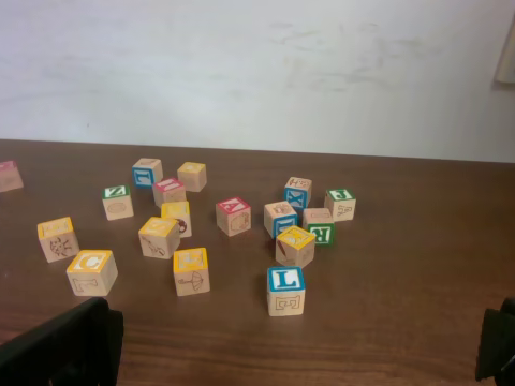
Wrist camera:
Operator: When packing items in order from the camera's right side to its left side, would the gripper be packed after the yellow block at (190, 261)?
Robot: no
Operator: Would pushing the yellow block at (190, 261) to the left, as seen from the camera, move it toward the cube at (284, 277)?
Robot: no
